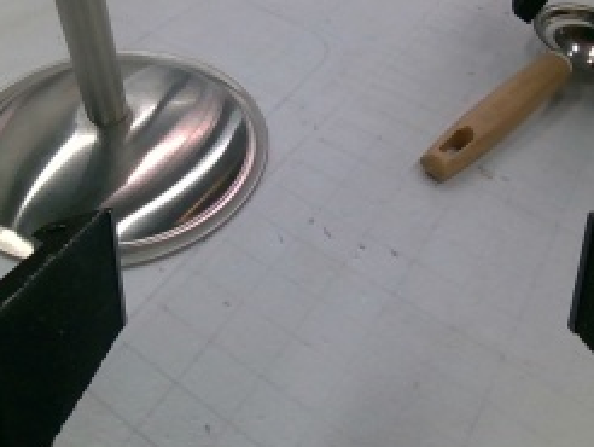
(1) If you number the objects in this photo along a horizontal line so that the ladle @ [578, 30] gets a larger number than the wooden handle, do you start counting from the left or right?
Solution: Left
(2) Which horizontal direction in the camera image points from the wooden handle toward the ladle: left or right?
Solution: Right
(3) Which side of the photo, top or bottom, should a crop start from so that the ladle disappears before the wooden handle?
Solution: Top
